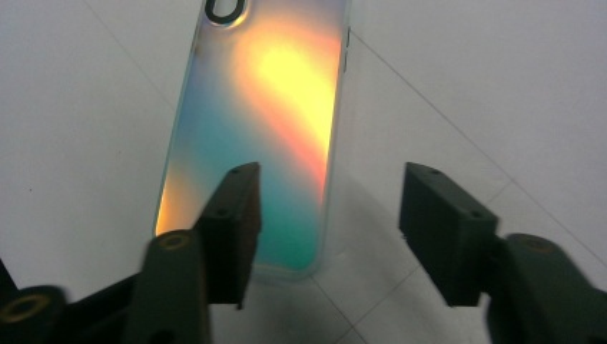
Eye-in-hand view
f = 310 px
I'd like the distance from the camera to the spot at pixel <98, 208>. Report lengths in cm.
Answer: The depth is 14.9 cm.
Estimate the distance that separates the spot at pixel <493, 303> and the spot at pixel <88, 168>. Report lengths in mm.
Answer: That's roughly 175 mm.
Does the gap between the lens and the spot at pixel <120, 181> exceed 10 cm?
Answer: yes
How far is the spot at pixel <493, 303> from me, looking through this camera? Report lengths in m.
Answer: About 0.068 m.
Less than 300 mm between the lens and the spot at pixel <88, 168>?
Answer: yes
